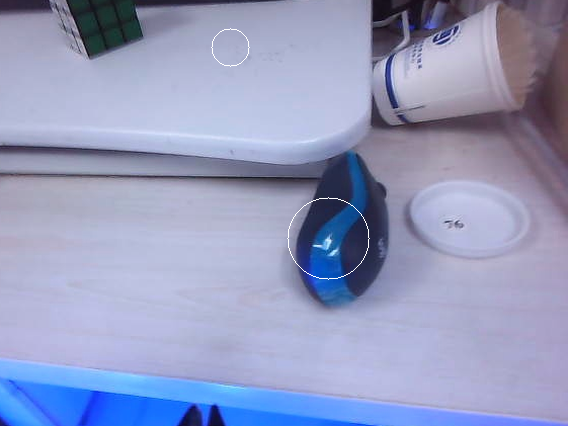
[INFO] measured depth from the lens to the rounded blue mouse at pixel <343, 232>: 9 in.
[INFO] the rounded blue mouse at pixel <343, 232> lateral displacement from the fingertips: Right by 2 in.
